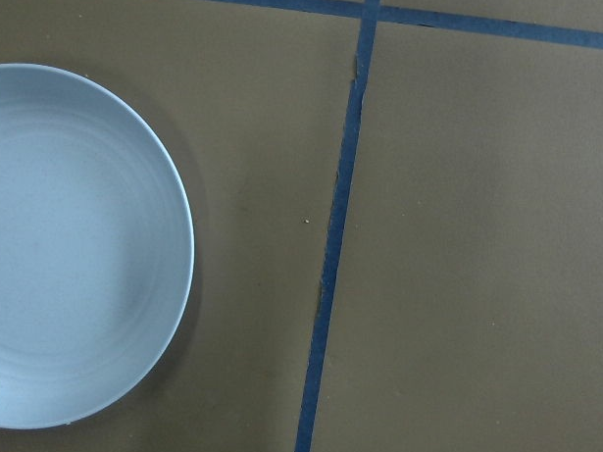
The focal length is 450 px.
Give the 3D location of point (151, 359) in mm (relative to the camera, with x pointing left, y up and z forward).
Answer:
(93, -83, 281)

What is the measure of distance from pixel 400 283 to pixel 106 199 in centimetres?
19.9

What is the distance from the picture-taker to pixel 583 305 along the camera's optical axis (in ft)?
0.95

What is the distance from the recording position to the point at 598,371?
0.29 meters

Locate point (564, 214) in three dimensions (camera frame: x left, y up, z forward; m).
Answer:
(-0.168, 0.008, 0.289)

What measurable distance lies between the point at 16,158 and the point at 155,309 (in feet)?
0.44

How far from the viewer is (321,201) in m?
0.29

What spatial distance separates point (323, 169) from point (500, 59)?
0.433 ft

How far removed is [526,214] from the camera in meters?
0.29

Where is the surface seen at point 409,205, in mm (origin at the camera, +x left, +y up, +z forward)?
(-70, 13, 293)

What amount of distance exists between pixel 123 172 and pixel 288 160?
4.22 inches

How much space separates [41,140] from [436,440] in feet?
1.06

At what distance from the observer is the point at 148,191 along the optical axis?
0.29m

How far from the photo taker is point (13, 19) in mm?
298

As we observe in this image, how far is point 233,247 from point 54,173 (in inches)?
4.98

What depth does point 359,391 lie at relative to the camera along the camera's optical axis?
299 mm

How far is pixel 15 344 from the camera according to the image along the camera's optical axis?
0.30 meters

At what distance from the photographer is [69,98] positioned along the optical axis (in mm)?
284
